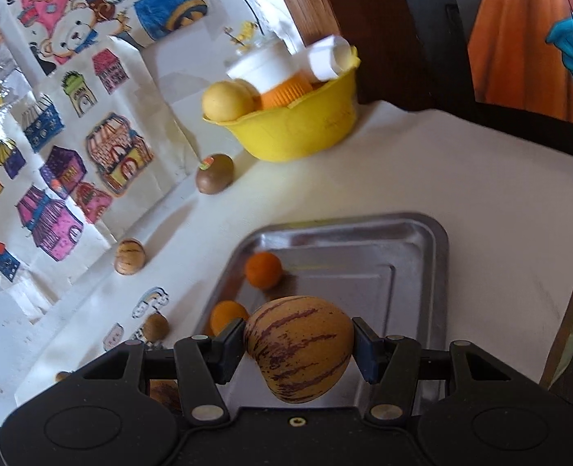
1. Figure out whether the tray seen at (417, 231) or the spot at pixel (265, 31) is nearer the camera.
the tray seen at (417, 231)
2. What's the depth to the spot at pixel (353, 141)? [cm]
37.8 cm
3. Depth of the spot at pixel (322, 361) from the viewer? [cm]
10.6 cm
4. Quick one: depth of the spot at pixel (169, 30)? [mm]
348 mm
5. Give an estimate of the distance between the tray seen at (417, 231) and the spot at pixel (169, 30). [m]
0.420 m
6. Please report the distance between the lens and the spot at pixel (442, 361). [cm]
7.9 cm
